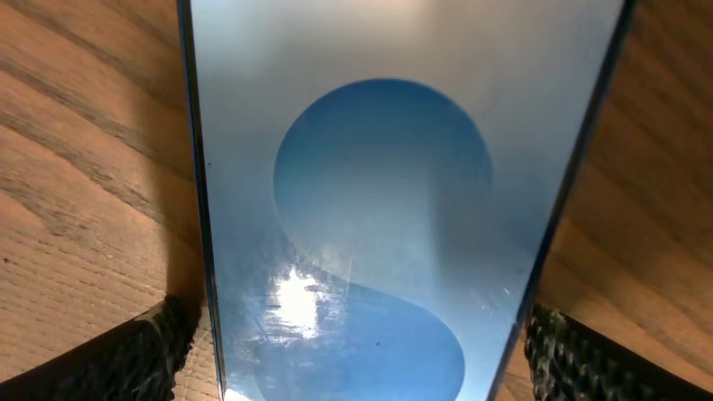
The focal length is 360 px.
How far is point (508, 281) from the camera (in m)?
0.091
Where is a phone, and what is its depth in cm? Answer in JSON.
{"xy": [394, 113], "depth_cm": 7.2}
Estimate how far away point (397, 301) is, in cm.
9.0
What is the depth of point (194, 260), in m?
0.090
